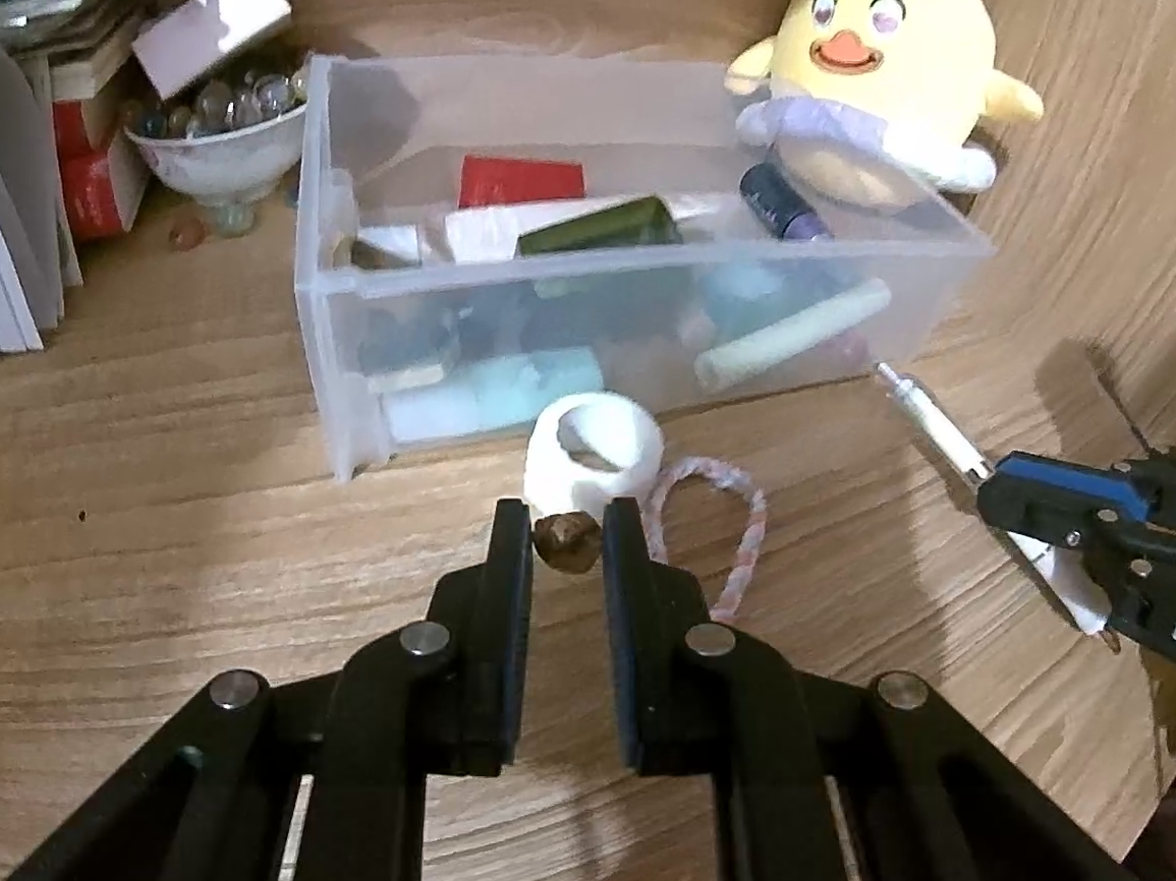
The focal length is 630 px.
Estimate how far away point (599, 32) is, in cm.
36.6
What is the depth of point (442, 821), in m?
0.119
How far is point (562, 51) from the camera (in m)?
0.368
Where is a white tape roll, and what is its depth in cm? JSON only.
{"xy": [612, 426], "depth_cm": 18.9}
